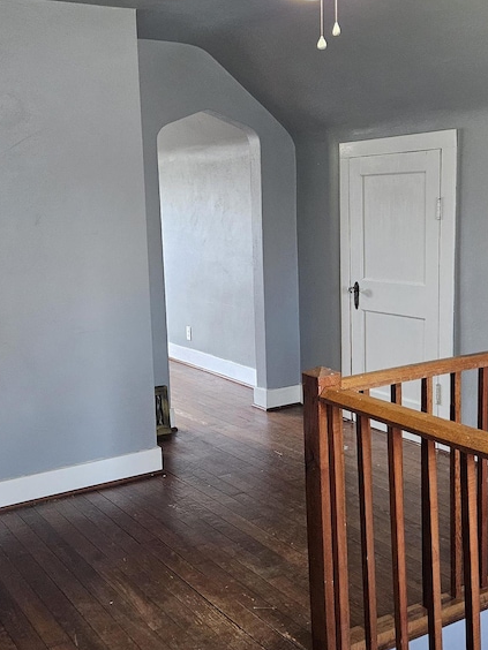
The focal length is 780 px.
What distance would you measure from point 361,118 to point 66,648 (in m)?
3.40

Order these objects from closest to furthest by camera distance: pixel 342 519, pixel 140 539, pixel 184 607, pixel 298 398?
1. pixel 342 519
2. pixel 184 607
3. pixel 140 539
4. pixel 298 398

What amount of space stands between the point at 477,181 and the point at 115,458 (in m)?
2.42

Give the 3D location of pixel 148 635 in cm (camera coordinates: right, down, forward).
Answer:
(-33, 108, 270)

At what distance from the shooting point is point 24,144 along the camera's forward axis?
3.78 meters

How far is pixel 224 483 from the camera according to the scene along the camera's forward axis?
13.7 ft

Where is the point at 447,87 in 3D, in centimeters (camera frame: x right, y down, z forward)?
(104, -122, 401)

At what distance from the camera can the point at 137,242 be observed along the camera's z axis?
4.14 metres

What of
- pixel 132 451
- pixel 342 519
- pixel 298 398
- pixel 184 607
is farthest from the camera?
pixel 298 398

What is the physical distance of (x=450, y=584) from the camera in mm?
2808

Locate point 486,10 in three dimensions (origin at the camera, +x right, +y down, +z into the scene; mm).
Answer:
(1044, -1354, 3375)

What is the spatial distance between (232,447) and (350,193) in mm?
1760

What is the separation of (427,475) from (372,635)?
21.5 inches

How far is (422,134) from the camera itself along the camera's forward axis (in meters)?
4.37

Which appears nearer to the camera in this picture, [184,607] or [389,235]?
[184,607]

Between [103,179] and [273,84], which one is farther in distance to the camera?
[273,84]

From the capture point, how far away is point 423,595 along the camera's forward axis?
2516mm

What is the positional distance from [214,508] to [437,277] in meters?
1.79

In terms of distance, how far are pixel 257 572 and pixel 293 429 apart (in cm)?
205

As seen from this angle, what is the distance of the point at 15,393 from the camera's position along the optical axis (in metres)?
3.87

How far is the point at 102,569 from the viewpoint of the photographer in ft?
10.5

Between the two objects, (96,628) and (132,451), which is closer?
(96,628)

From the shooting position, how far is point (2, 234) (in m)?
3.77
